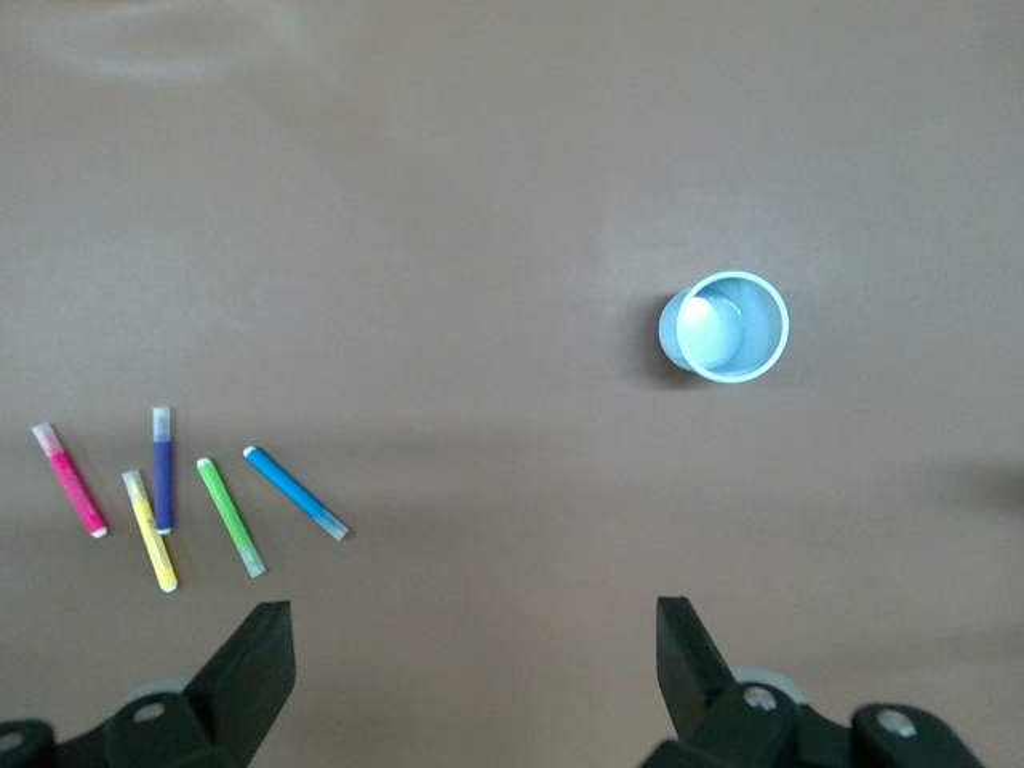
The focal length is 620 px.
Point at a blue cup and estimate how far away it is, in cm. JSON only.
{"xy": [724, 328], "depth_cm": 57.0}
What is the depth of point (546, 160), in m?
0.589
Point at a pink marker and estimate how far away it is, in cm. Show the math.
Position in the image: (52, 447)
Edges: (40, 424), (101, 535)
Apparent size = √((101 - 40)² + (535 - 424)²) = 127 px
Real size ≈ 13.2 cm
Distance = focal length · real size / apparent size = 620 · 13.2 / 127 = 64.4 cm
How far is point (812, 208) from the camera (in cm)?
57.3
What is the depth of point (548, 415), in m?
0.605
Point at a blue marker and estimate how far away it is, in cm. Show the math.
Position in the image: (264, 464)
Edges: (246, 448), (343, 535)
Apparent size = √((343 - 246)² + (535 - 448)²) = 130 px
Real size ≈ 13.2 cm
Distance = focal length · real size / apparent size = 620 · 13.2 / 130 = 63.0 cm
